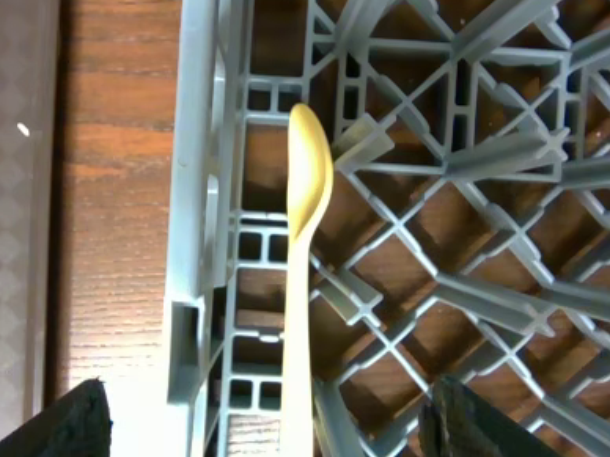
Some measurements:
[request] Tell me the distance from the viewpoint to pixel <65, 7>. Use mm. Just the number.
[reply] 236
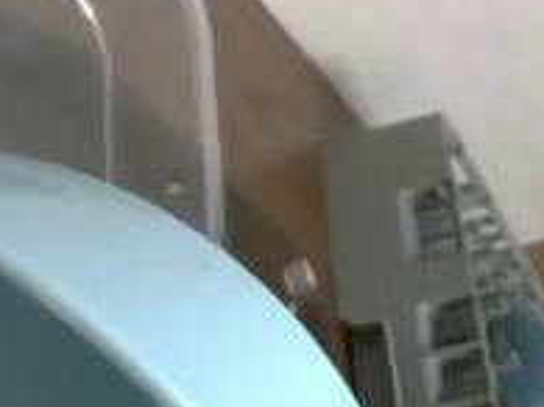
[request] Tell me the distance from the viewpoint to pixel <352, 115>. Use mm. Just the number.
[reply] 851
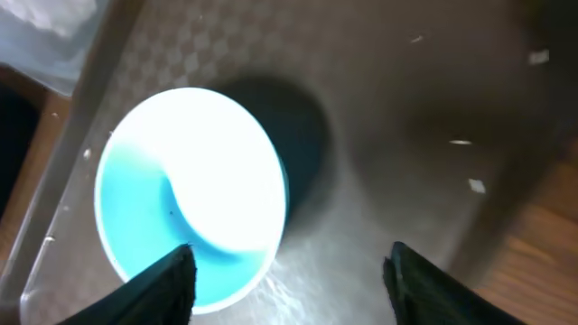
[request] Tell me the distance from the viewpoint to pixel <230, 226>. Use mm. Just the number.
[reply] 199
